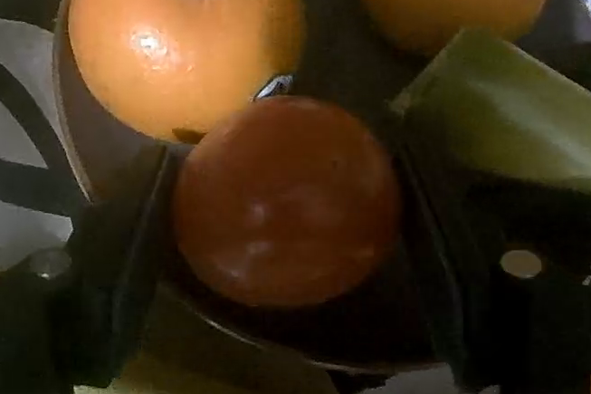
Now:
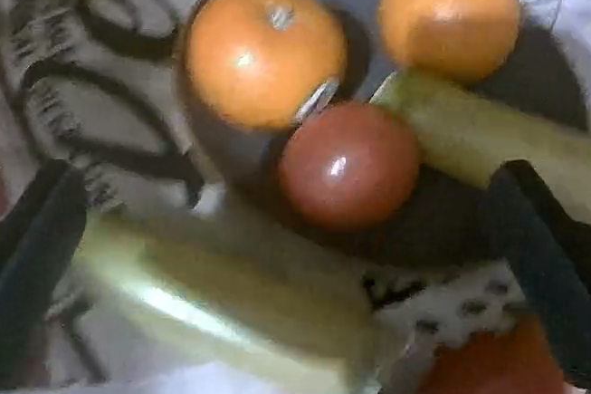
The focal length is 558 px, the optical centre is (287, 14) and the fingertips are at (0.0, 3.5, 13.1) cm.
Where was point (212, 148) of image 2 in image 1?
[100, 166]
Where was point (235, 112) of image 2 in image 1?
[138, 113]
